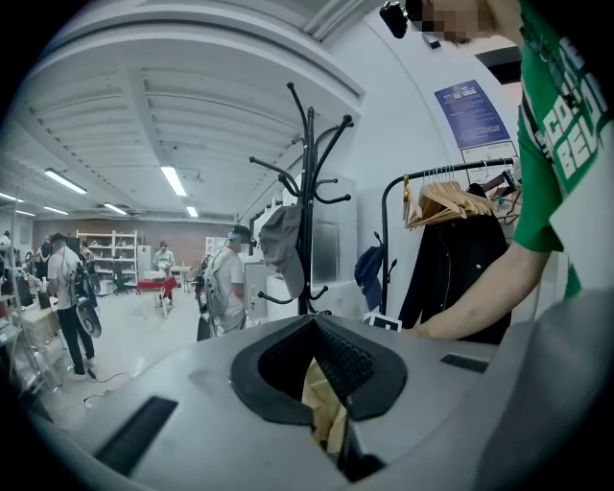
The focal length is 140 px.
Report the depth value at the grey hat at x=282, y=244. Measure in centimetres. 39.7 centimeters
Estimate the camera's range to the spot at x=225, y=222. Measure in centimetres. 495.4 centimeters
The spot at x=385, y=289 — depth? Measure in centimetres. 61.8 centimeters
Tell me which of the spot at x=370, y=165 and the spot at x=228, y=150 is more distant from the lens. the spot at x=228, y=150
Find the distance between the spot at x=399, y=125 and the camera. Measure in centimetres. 72.6 centimeters
The spot at x=370, y=165 to the grey hat at x=282, y=244, how far? Measure in centimetres. 96.1 centimeters
Roughly how far is the spot at x=399, y=125 from the spot at x=228, y=150 in the actual scene? Measure in centimetres. 217.4 centimeters
The spot at x=218, y=132 — depth? Measure in centimetres. 138.1 centimeters
